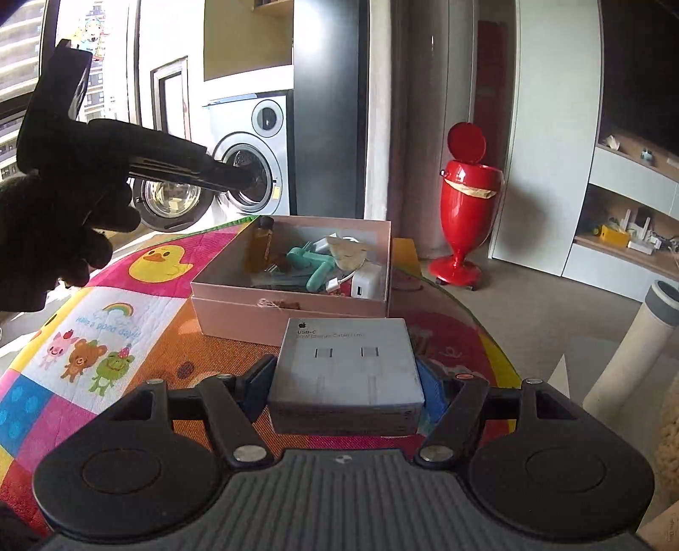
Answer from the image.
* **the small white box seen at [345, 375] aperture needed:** 5.7cm
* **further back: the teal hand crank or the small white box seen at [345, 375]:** The teal hand crank
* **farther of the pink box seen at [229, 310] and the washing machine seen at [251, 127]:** The washing machine
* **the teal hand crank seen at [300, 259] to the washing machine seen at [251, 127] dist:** 126.3cm
